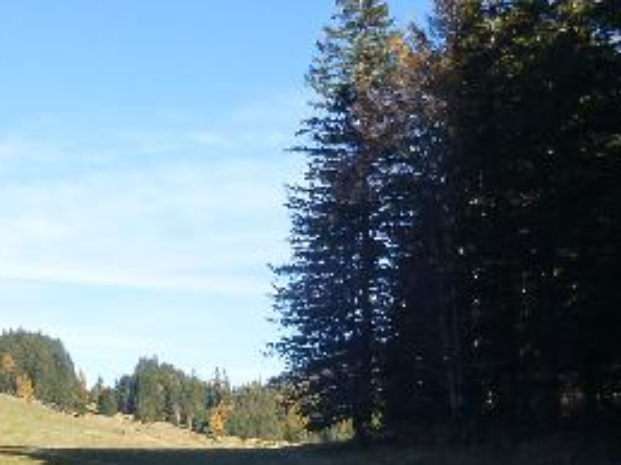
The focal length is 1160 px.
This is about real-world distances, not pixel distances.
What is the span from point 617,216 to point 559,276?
5.46m

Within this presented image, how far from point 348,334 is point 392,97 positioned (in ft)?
36.9

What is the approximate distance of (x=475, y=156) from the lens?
4493cm

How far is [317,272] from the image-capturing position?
56.3 meters

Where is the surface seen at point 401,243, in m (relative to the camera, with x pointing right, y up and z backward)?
(4.10, -0.55, -52.87)

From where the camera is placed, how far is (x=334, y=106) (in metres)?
57.4

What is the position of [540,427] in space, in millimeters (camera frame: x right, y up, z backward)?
(8938, -7645, -45153)

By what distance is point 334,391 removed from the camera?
180ft

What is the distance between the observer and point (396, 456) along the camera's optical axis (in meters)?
49.4

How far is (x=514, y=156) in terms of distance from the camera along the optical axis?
138 ft

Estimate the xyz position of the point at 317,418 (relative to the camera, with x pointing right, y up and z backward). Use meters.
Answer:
(0.33, -8.97, -55.45)

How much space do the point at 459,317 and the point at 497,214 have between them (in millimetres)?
7183

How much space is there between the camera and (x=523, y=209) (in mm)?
41198

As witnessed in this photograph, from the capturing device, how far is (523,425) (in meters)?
46.3

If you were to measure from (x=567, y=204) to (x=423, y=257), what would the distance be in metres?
14.2

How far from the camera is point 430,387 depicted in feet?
167

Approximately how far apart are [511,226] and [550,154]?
14.4 ft
